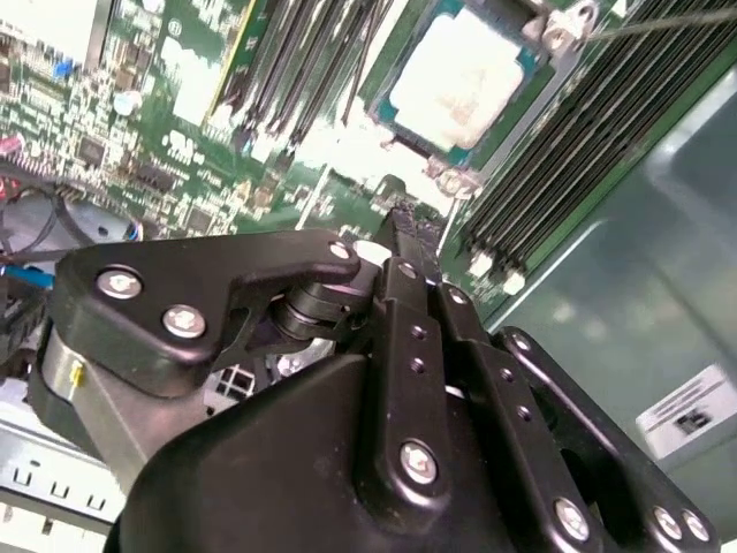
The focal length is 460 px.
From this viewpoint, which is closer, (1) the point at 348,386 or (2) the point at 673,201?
(1) the point at 348,386

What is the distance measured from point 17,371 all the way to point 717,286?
29.5 centimetres

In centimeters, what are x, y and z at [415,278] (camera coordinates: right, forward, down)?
(1.3, 12.2, 0.1)

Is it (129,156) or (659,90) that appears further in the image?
(129,156)

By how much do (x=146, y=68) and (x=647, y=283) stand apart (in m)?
0.22

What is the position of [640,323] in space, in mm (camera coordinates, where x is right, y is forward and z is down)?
(101, 167, 18)

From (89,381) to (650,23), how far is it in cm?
21.5

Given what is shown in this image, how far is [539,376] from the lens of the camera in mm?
108

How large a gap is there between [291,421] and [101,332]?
0.03 metres

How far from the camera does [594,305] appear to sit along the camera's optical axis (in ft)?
0.63

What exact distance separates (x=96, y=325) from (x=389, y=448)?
45 millimetres

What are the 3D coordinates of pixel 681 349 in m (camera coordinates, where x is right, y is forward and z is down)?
(0.102, 0.147, 0.025)

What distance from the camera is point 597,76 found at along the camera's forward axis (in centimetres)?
18.5

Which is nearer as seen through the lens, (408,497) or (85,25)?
(408,497)

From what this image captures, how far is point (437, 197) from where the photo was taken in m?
0.22

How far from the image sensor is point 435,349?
0.297 feet

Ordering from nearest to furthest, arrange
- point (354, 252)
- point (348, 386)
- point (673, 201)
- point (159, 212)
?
point (348, 386) < point (354, 252) < point (673, 201) < point (159, 212)

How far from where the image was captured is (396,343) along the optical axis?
86 millimetres

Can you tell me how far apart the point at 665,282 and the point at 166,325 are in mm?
169

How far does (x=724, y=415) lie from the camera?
0.13m

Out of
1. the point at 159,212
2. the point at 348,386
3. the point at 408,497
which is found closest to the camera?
the point at 408,497

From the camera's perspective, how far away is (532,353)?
0.12m

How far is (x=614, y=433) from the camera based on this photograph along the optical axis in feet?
0.33
